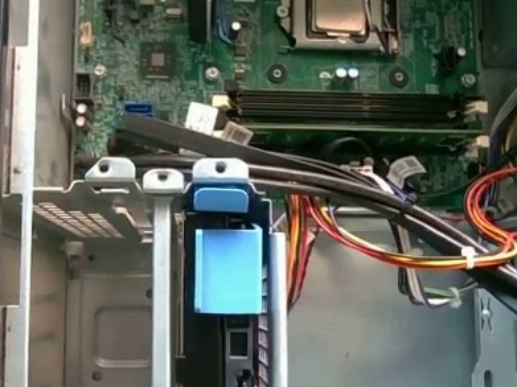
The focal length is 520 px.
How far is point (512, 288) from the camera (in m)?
0.226
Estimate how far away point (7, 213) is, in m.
0.149
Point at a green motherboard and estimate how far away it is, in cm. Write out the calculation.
Location: (139, 61)
Opposite edges: (79, 42), (476, 42)
Size in the image = 476 − 79 = 397 px
Real size ≈ 24.2 cm
Distance from the camera = focal length × real size / size in the image = 520 × 24.2 / 397 = 31.7 cm
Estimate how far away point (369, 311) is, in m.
0.321
